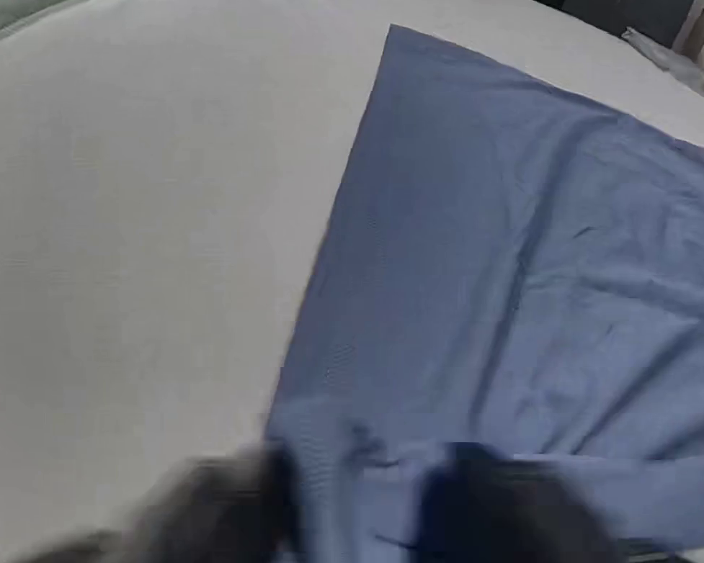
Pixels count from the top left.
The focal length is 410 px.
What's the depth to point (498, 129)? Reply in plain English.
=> 25.8 centimetres, roughly.
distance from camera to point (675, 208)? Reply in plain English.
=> The depth is 23.6 centimetres.
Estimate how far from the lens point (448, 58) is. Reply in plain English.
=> It's roughly 33.2 centimetres from the lens.
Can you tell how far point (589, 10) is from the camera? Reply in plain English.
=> Maybe 202.1 centimetres.
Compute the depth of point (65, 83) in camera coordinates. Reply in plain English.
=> It's 24.6 centimetres away.
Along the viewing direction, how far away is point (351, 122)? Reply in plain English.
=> Somewhere near 24.6 centimetres.
